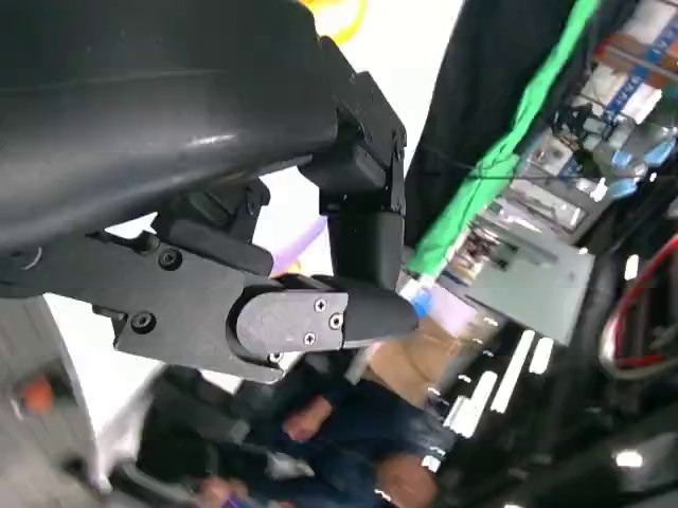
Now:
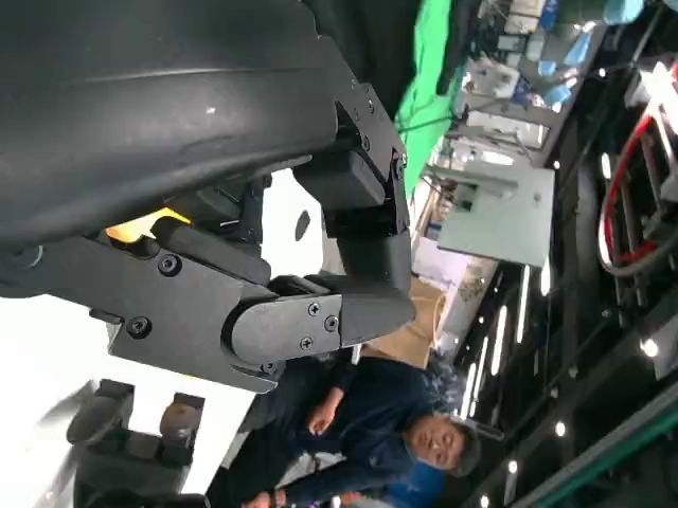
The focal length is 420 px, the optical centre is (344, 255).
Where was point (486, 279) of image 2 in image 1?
[483, 341]
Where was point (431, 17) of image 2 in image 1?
[542, 85]
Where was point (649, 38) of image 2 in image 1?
out of view
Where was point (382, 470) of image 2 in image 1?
[345, 496]
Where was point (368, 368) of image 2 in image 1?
[361, 390]
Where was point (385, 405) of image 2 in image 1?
[367, 432]
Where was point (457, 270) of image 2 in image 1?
[455, 323]
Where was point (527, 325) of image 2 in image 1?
[513, 398]
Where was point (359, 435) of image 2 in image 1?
[333, 454]
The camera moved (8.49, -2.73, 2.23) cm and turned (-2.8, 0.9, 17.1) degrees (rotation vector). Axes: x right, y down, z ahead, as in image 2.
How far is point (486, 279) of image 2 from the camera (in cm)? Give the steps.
In image 1: (483, 341)
Lens distortion: small
Without the rotation = (483, 341) rotated by (2.8, -0.9, -17.1) degrees = (491, 277)
Shift in x = 491 − 486 = 5 px, too small to triangulate
Depth ≈ 562.6 cm
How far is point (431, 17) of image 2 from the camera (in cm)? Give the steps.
In image 1: (542, 85)
Lens distortion: small
Without the rotation = (542, 85) rotated by (2.8, -0.9, -17.1) degrees = (476, 11)
Shift in x = 476 − 431 = 45 px
Pixels from centre = 476 − 344 = 132 px
Depth = (focal length × move right − pixels from centre × move ahead) / shift = (420 × 8.49 − 132 × 2.23) / 45 = (3565.8 − 294.36) / 45 = 3271.44 / 45 = 72.7 cm
